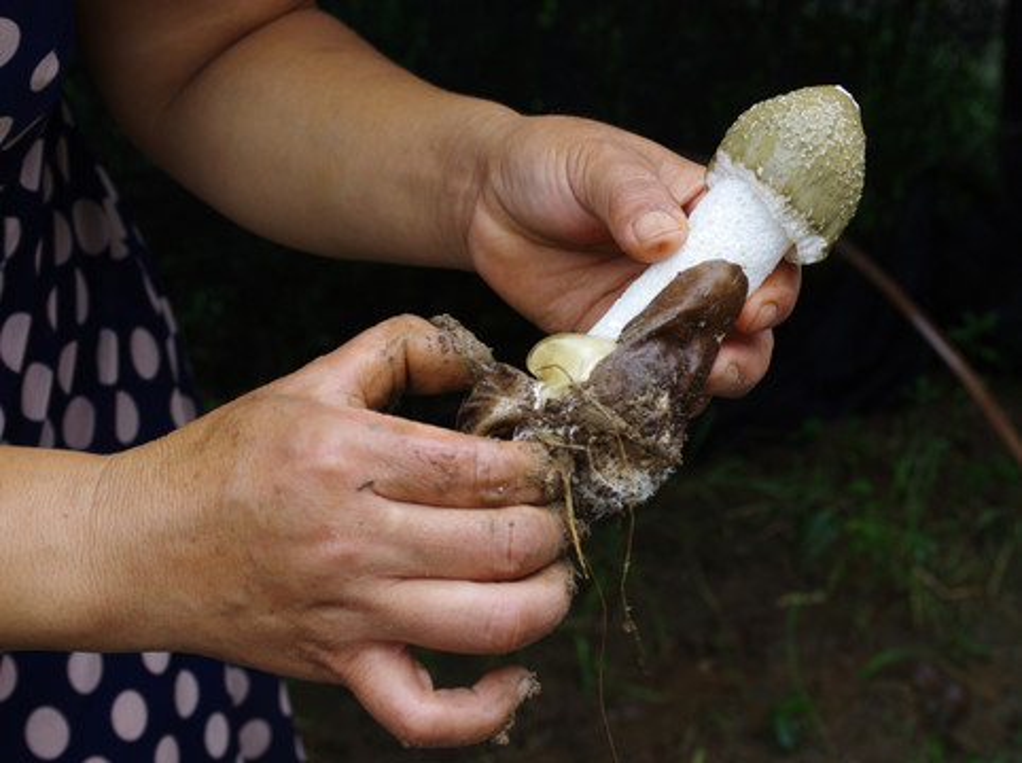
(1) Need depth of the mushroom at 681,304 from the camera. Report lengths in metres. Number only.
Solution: 0.432
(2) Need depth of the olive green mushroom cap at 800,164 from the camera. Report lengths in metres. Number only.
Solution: 0.434
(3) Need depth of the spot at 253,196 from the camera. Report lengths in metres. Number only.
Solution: 0.515
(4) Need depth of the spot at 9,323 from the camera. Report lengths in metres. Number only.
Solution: 0.456
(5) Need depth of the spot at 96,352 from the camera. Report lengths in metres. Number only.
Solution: 0.497
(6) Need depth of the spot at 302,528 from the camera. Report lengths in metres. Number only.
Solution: 0.361
